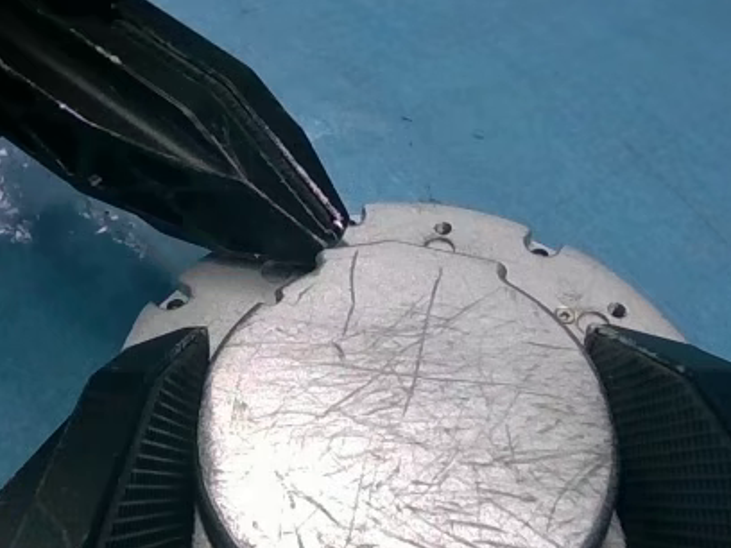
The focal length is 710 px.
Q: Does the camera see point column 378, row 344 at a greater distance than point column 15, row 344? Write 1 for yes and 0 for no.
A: 0
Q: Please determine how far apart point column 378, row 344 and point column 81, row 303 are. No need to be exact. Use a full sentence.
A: In the real scene, point column 378, row 344 and point column 81, row 303 are separated by 8 centimeters, point to point.
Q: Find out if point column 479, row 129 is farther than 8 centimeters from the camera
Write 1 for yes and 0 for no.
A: 1
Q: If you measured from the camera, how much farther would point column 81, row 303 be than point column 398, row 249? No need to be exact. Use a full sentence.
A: Subtracting the depth of point column 398, row 249 from that of point column 81, row 303 gives 4 centimeters.
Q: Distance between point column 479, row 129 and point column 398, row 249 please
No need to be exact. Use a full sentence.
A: The distance separating point column 479, row 129 and point column 398, row 249 is roughly 9 centimeters.
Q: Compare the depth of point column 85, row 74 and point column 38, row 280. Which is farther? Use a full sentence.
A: In this photo, of point column 85, row 74 and point column 38, row 280, the more distant one is point column 38, row 280.
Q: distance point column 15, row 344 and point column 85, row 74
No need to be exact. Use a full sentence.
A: Going straight from point column 15, row 344 to point column 85, row 74 covers 6 centimeters.
